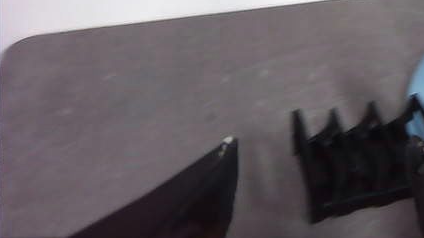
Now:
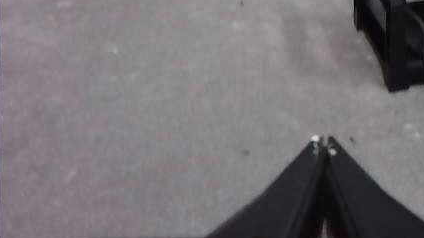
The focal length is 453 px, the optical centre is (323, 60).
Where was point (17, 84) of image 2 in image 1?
[49, 209]
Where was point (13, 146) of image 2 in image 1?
out of view
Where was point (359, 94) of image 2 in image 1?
[290, 225]
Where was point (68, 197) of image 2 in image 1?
out of view
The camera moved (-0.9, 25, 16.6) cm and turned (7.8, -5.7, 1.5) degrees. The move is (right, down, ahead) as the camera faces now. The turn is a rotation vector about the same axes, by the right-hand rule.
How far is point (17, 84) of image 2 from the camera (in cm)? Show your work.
In image 1: (49, 209)
Lens distortion: small
Corrected for the turn = (49, 209) rotated by (-7.8, 5.7, -1.5) degrees = (99, 277)
Disparity in y = 277 − 84 = 193 px
Pixels from centre = 277 − 60 = 217 px
Depth = (focal length × move down − pixels from centre × move ahead) ÷ disparity = (453 × 25 − 217 × 16.6) ÷ 193 = (11325 − 3602.2) ÷ 193 = 7722.8 ÷ 193 = 40.0 cm
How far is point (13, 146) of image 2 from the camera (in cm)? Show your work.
In image 1: out of view, so can't triangulate
Depth by eye ≈ 33.1 cm
